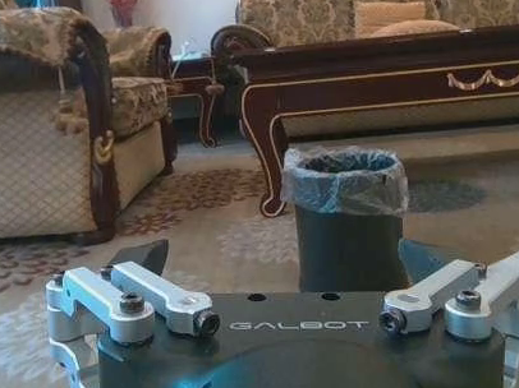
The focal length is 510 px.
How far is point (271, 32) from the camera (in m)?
3.22
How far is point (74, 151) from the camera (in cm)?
139.1
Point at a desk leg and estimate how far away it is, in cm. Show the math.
Position in the image: (258, 109)
Opposite edges: (255, 88), (281, 210)
Apparent span = √((281 - 255)² + (210 - 88)²) = 125 px
Physical span ≈ 38.4 cm
Distance = focal length × physical span / apparent span = 510 × 38.4 / 125 = 156.7 cm
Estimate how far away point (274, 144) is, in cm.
152.3
